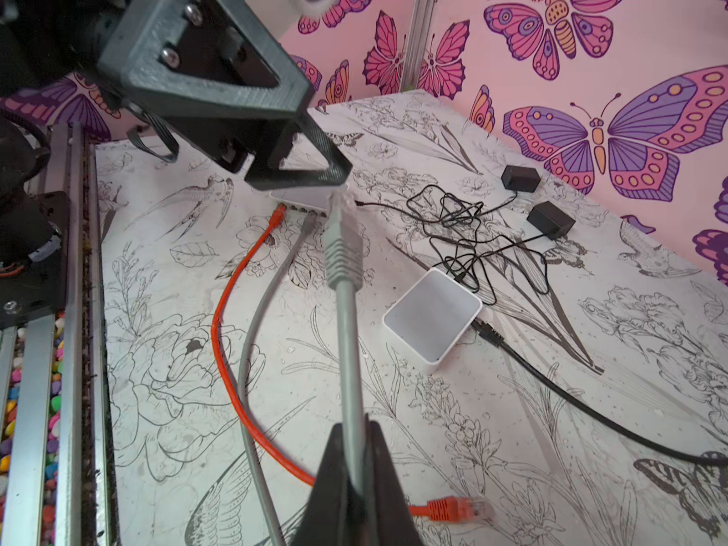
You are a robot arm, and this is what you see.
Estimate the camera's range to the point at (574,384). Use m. 0.320
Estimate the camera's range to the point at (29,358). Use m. 0.272
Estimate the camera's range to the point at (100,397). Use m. 0.264
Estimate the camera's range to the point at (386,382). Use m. 0.299
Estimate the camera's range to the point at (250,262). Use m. 0.372
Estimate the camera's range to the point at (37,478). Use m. 0.222
